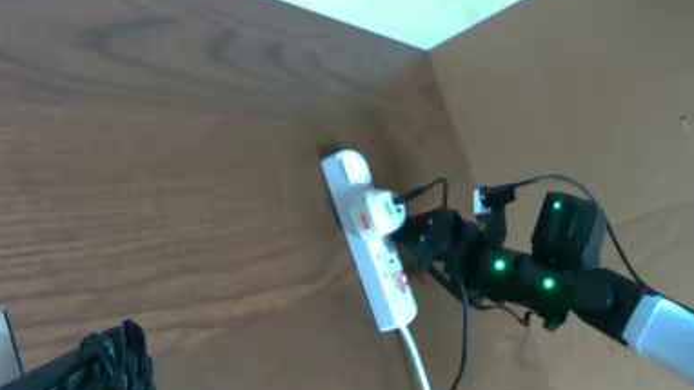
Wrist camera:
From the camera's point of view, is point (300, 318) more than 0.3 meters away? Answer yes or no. yes
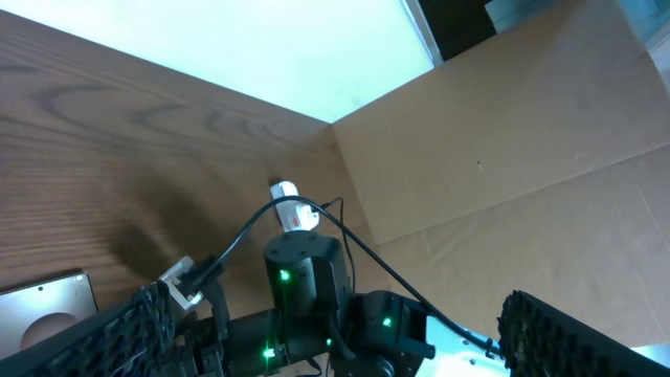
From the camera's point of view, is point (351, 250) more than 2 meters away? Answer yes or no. no
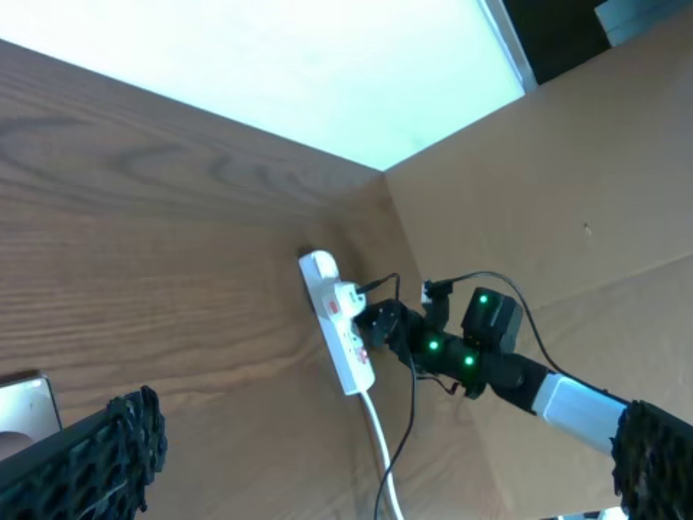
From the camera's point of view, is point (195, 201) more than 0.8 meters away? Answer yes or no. no
